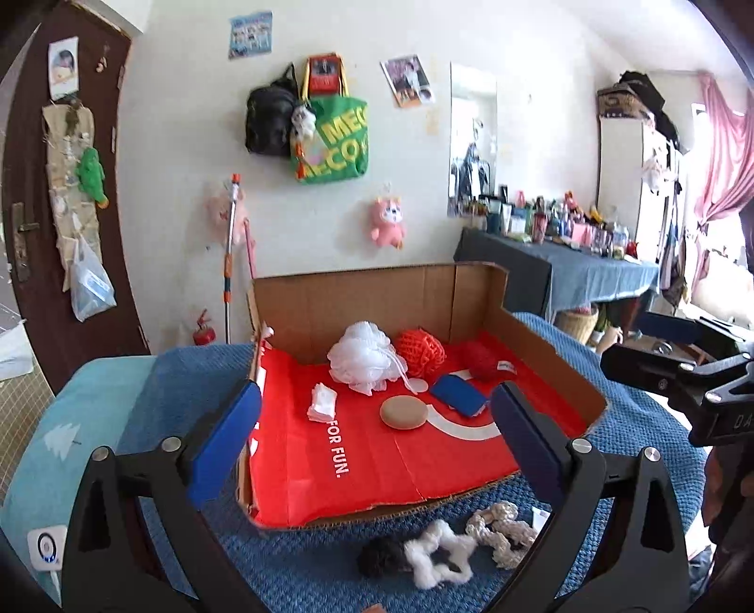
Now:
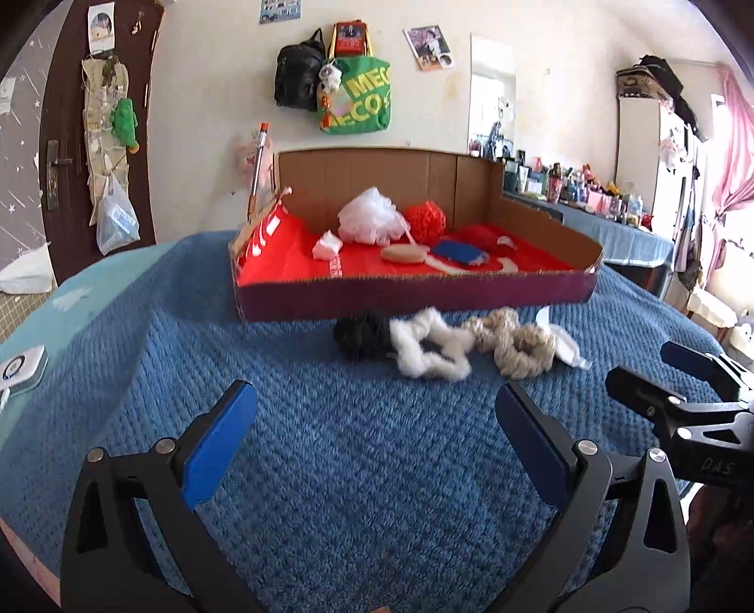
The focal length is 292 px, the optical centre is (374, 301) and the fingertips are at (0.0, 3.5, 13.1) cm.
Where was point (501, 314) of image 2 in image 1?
[502, 508]
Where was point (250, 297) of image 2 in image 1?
[268, 529]
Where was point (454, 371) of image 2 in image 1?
[459, 579]
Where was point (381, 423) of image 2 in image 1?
out of view
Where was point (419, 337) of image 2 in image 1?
[430, 552]
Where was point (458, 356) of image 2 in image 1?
[463, 565]
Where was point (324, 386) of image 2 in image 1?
[357, 602]
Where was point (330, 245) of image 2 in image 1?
[326, 409]
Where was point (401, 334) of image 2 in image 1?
[415, 554]
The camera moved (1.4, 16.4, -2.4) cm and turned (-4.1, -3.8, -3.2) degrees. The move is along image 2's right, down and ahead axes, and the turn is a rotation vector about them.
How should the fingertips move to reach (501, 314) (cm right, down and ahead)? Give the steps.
Match in image 1: (502, 508)
Lens distortion: too large to triangulate
Estimated depth: about 21.9 cm
Right of the camera: about 10.3 cm
Down from the camera: about 1.0 cm
Offset = (right, down, depth) - fingertips = (10.3, 1.0, 21.9) - (0.0, 3.5, 13.1) = (10.3, -2.5, 8.8) cm
Would closing now pinch that exact spot? no
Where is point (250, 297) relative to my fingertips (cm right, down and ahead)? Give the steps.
Match in image 1: (268, 529)
Lens distortion: too large to triangulate
Estimated depth: about 20.5 cm
Right of the camera: about -9.3 cm
Down from the camera: about -0.3 cm
Offset = (right, down, depth) - fingertips = (-9.3, -0.3, 20.5) - (0.0, 3.5, 13.1) = (-9.3, -3.8, 7.4) cm
Would closing now pinch that exact spot? no
